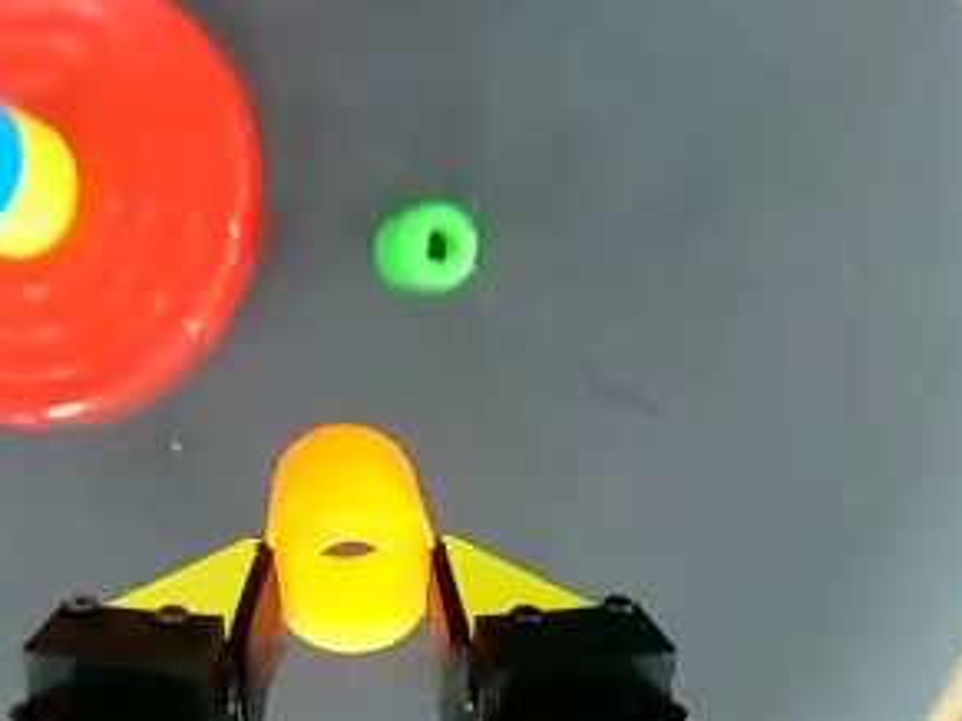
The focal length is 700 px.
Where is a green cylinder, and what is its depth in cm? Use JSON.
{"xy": [424, 243], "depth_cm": 20.8}
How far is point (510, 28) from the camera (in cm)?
26.2
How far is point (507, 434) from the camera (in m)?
0.270
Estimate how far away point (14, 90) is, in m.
0.216
